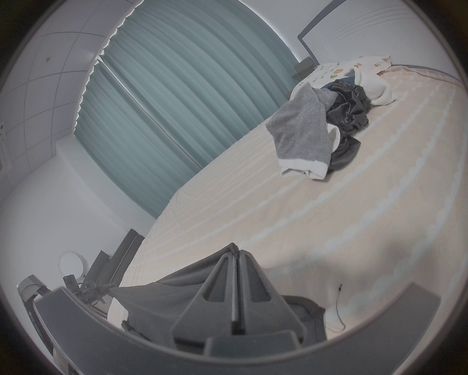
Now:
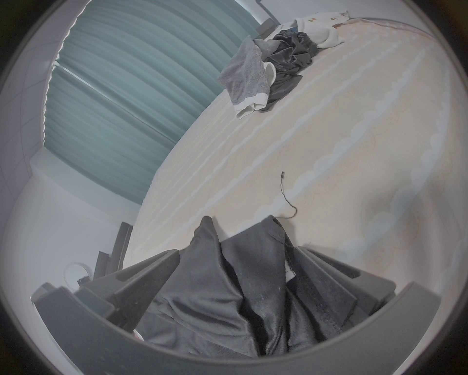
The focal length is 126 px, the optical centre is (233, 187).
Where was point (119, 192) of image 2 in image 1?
[136, 200]
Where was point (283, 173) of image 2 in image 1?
[341, 285]
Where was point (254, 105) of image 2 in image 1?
[309, 172]
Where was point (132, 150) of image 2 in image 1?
[157, 164]
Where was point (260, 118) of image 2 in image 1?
[313, 189]
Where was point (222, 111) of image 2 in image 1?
[260, 154]
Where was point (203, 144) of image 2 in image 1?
[236, 190]
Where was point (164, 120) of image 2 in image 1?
[194, 143]
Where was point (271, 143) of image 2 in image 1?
[330, 237]
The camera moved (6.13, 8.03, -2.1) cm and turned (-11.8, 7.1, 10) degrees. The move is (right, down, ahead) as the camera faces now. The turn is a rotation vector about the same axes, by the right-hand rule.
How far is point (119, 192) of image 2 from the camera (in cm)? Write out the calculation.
Match in image 1: (136, 200)
Lens distortion: too large to triangulate
Depth by eye ≈ 180.1 cm
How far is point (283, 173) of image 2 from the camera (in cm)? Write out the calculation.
Match in image 1: (341, 285)
Lens distortion: too large to triangulate
Depth by eye ≈ 14.3 cm
